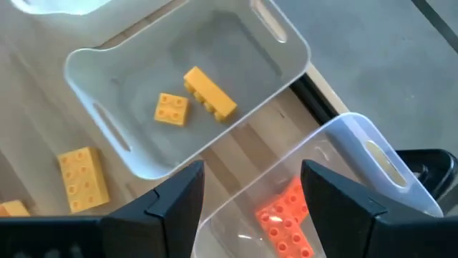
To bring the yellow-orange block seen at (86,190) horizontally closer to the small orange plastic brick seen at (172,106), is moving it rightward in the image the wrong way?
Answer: No.
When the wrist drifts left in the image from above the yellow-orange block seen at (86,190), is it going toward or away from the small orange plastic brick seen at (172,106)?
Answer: Away from.
